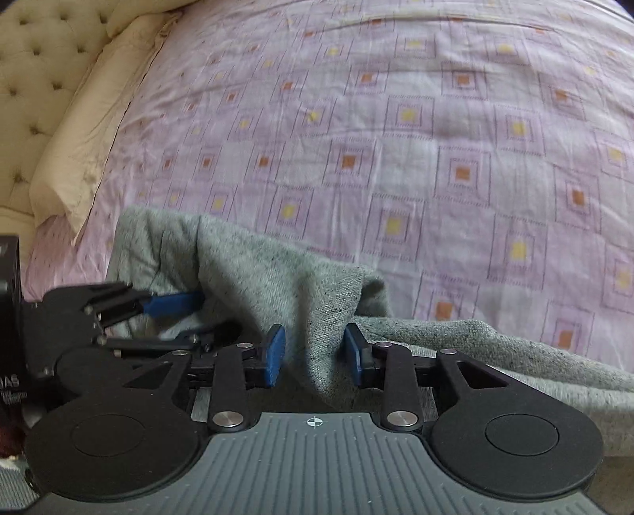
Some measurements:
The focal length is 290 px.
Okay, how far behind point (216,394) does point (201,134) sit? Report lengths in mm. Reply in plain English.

In this image, point (201,134) is behind point (216,394) by roughly 226 millimeters.

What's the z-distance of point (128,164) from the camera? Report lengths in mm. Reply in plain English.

The camera is separated from point (128,164) by 380 millimeters.

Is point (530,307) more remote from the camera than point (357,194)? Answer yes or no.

no

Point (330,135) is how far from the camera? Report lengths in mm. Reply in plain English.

Seen from the camera, point (330,135) lies at a depth of 211 millimeters.

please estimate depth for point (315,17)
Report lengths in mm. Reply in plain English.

The z-distance from the camera to point (315,17) is 254 millimeters.

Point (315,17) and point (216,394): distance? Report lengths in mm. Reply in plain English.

The real-world distance between point (315,17) and point (216,394) is approximately 376 millimeters.

